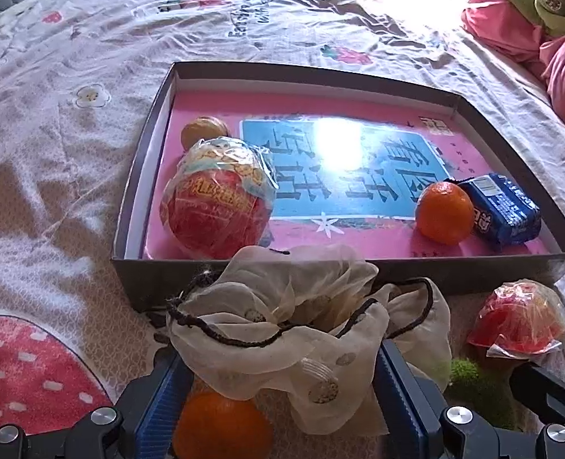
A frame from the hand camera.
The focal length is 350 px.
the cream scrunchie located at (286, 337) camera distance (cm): 9.7
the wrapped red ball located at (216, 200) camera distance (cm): 15.2
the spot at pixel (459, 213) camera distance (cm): 19.6
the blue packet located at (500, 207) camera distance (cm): 21.2
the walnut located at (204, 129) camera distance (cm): 21.8
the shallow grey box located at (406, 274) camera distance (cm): 16.5
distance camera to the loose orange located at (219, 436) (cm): 10.7
